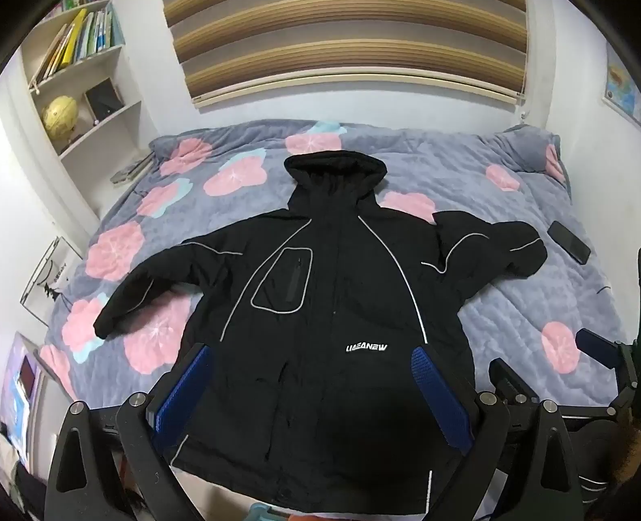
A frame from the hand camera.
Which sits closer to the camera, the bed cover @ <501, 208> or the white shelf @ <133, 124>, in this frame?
the bed cover
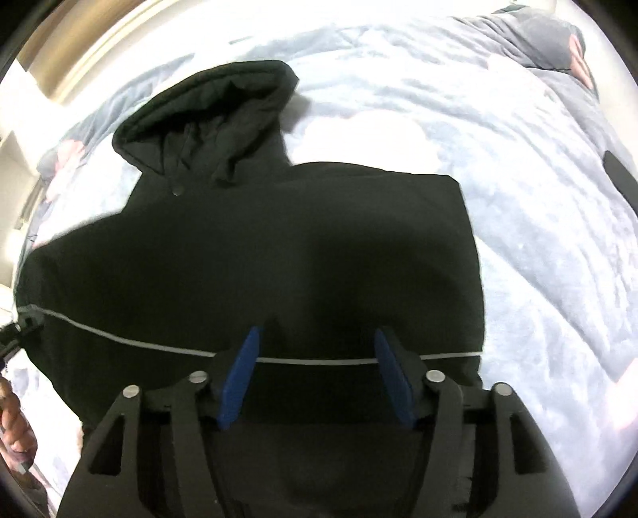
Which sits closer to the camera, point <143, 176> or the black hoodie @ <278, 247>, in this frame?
the black hoodie @ <278, 247>
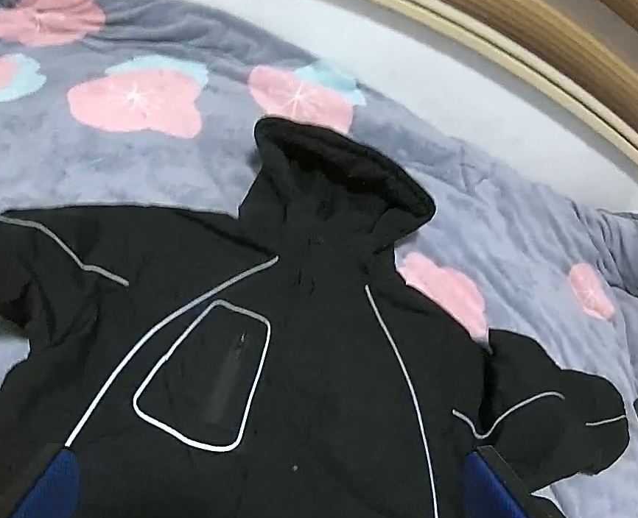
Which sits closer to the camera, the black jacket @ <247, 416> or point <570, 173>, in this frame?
the black jacket @ <247, 416>
